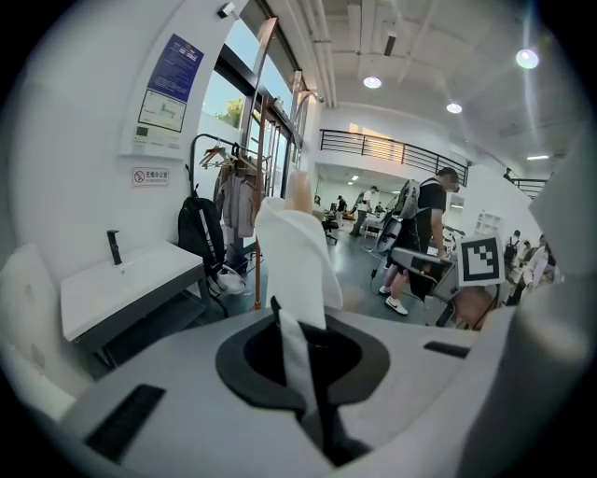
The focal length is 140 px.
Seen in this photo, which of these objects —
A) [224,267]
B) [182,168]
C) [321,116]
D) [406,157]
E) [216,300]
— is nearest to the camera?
[182,168]

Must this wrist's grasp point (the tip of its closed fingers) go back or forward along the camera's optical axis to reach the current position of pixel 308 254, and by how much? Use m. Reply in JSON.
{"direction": "back", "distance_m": 0.024}

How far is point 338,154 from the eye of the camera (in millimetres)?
4839

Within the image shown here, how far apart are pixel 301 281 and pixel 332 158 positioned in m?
5.87

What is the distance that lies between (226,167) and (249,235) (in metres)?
0.75

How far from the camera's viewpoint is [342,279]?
6.609 ft

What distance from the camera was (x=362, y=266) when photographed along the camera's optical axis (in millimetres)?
2479

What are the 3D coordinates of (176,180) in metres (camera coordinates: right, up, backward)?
(-0.806, 0.373, -0.735)

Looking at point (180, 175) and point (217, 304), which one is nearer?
point (180, 175)

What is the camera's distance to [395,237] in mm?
1271

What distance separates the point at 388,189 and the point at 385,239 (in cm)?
464.0

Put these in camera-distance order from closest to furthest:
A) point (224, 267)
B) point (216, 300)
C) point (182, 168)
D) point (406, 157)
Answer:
point (182, 168) < point (216, 300) < point (224, 267) < point (406, 157)

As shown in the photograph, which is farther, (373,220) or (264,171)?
(373,220)

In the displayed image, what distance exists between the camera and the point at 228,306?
49.14 inches

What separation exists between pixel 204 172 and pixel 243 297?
137.3cm

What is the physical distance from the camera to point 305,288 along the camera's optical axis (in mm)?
81

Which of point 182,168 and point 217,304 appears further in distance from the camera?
point 217,304

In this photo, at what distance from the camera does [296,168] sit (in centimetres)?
414.8

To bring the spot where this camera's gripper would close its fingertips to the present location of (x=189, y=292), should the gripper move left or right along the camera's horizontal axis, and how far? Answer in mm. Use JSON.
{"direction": "left", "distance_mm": 756}

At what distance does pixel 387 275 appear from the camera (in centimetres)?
173.8

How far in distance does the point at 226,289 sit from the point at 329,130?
6.09 meters

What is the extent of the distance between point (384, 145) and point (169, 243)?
6301 mm

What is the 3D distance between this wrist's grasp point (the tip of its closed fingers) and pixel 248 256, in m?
2.29

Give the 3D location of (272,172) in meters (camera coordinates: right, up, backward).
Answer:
(-0.487, 1.275, -2.634)

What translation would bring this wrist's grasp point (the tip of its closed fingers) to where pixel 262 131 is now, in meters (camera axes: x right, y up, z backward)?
(-0.209, 0.662, -0.582)

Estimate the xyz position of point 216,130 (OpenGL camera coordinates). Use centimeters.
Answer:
(-89.2, 117.9, -121.7)

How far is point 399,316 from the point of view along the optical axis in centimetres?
131.4
